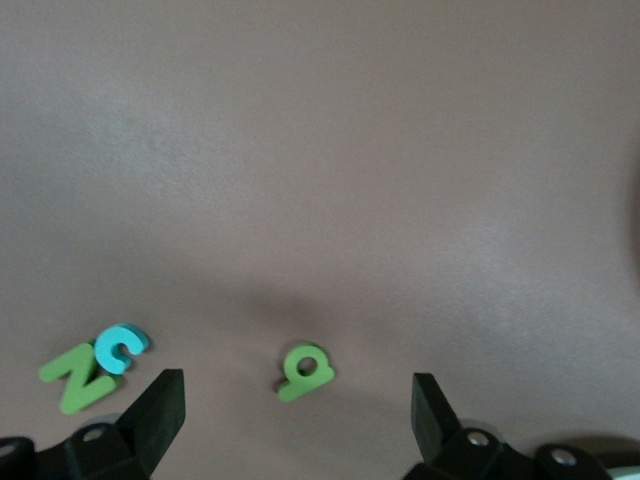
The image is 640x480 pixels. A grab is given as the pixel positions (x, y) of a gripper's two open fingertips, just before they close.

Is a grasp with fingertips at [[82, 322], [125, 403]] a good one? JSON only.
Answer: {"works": true}

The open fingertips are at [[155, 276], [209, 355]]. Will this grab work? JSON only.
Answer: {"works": false, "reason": "misses"}

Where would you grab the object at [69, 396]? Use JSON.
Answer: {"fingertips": [[76, 323], [128, 403]]}

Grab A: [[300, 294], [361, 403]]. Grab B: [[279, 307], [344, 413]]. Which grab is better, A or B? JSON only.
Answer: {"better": "B", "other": "slips"}

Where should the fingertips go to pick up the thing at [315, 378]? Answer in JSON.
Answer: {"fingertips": [[244, 407], [356, 333]]}

